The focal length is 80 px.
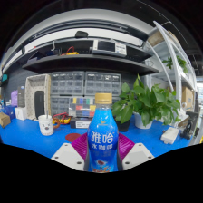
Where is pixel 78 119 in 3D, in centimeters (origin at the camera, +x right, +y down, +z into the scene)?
(-12.2, 9.3, 38.8)

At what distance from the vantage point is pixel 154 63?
622mm

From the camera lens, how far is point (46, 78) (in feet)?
1.152

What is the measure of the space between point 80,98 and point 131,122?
359mm

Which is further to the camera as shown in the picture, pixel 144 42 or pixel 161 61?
pixel 161 61

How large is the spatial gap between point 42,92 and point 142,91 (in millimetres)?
514

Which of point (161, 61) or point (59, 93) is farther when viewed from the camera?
point (161, 61)

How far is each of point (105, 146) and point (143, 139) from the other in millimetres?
254

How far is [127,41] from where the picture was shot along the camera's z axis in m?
0.605

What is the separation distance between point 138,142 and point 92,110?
285 mm

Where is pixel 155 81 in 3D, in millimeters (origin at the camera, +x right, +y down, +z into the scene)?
(572, -204, 688)

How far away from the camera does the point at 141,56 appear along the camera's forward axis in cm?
55.0

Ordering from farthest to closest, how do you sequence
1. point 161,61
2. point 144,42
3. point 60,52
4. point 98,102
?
point 161,61, point 144,42, point 60,52, point 98,102

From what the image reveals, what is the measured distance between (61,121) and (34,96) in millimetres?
231

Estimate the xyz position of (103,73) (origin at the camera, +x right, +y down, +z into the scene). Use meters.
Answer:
(0.011, -0.168, 0.471)

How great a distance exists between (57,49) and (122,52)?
45.8 centimetres

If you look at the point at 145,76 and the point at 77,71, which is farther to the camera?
the point at 145,76

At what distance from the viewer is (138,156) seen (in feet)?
0.205

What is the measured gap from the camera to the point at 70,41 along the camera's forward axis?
0.389 metres

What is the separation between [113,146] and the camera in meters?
0.101

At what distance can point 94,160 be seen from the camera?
0.105 m

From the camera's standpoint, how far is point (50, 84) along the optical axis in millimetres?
411

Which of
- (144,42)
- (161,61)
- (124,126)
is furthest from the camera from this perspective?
(161,61)
